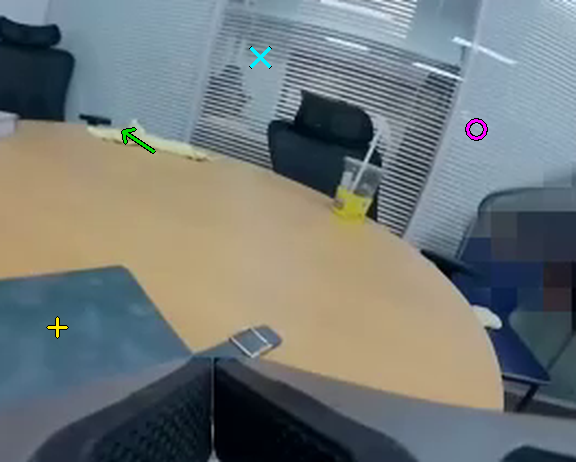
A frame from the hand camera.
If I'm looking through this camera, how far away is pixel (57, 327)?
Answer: Approximately 17.2 cm
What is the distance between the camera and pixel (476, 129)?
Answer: Approximately 128.1 cm
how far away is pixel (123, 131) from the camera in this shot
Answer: Approximately 71.1 cm
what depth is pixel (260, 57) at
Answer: Approximately 131.3 cm
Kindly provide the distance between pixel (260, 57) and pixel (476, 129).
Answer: Approximately 95.3 cm
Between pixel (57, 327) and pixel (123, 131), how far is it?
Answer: Approximately 67.3 cm
